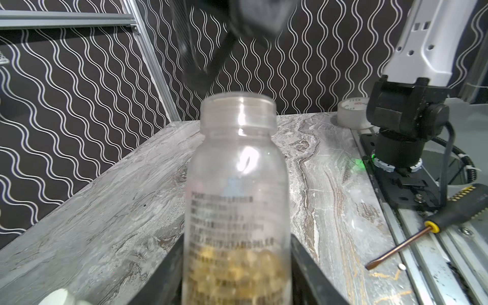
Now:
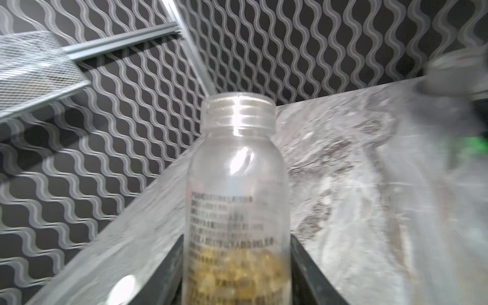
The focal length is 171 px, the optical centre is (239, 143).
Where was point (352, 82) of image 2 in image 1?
[290, 108]
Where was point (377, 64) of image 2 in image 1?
[308, 97]
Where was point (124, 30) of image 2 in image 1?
[66, 9]
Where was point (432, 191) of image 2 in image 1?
[333, 195]
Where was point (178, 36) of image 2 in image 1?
[134, 31]
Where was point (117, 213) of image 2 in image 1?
[31, 224]
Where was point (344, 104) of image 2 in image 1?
[284, 124]
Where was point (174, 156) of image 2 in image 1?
[117, 159]
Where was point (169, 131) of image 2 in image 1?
[112, 130]
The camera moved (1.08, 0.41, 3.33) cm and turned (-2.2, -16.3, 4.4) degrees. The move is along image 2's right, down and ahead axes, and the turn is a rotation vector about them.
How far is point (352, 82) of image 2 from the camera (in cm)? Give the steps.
Same point in image 1: (290, 108)
Lens distortion: small
Corrected for the turn = (290, 108) rotated by (2.2, 16.3, -4.4) degrees = (347, 89)
Shift in y = 89 - 82 = 7 px, too small to triangulate
Depth by eye ~ 52.8 cm
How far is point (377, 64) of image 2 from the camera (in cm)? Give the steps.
Same point in image 1: (308, 97)
Lens distortion: small, but non-square pixels can throw off triangulation
Depth by eye ~ 47.2 cm
